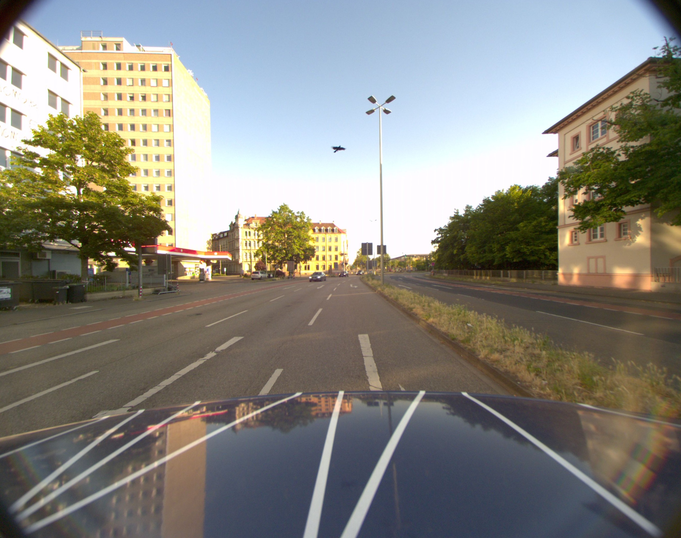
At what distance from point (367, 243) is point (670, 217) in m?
40.1

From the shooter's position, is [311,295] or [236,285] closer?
[311,295]

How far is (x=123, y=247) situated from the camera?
49.8 ft

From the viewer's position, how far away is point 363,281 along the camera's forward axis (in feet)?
94.7

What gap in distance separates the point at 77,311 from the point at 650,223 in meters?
30.8

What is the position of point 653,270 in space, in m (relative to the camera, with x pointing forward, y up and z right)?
(13.47, 0.08, 17.57)

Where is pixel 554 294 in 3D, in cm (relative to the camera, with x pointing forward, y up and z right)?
(1551, -147, 1380)

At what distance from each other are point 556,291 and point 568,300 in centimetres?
475

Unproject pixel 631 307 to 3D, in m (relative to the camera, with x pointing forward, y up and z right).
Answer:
(10.21, -1.51, 12.35)

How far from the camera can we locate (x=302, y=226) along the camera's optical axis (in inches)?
2104

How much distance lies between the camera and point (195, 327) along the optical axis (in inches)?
300

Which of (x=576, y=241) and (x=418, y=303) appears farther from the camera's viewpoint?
(x=576, y=241)

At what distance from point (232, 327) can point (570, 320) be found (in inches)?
408

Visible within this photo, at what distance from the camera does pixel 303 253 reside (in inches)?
2024

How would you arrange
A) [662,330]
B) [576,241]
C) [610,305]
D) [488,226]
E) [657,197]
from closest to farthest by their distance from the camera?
[662,330] < [610,305] < [657,197] < [576,241] < [488,226]

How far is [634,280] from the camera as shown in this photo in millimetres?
14258

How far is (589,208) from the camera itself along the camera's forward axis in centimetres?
1336

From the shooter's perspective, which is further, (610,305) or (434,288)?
(434,288)

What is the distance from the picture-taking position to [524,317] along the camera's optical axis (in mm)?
7867

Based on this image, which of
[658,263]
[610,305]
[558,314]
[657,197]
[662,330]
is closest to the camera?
[662,330]

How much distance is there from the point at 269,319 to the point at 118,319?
262 inches

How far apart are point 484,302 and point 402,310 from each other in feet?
17.4

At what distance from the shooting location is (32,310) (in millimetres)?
11520
